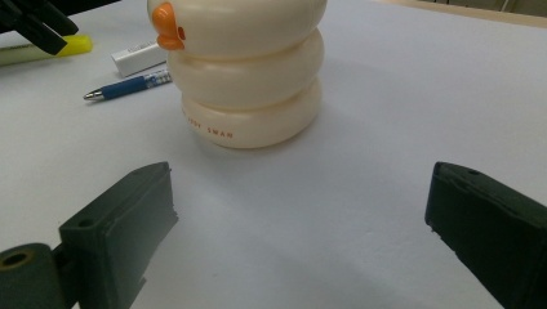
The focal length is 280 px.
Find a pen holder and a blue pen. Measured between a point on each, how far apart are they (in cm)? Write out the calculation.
Pen holder: at (244, 44), depth ~ 13.5 cm
Blue pen: at (141, 83), depth ~ 25.5 cm
Difference across the image ~ 10.7 cm
Depth difference = 25.5 - 13.5 = 12.0 cm
Straight-line distance = sqrt(difference across the image**2 + depth difference**2) = sqrt(10.7**2 + 12.0**2) = 16.1 cm
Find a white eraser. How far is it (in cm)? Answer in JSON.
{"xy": [143, 56], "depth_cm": 27.9}
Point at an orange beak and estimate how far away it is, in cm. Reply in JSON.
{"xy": [172, 36], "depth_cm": 13.6}
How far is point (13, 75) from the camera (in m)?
0.304
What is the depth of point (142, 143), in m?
0.205
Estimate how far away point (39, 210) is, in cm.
16.9
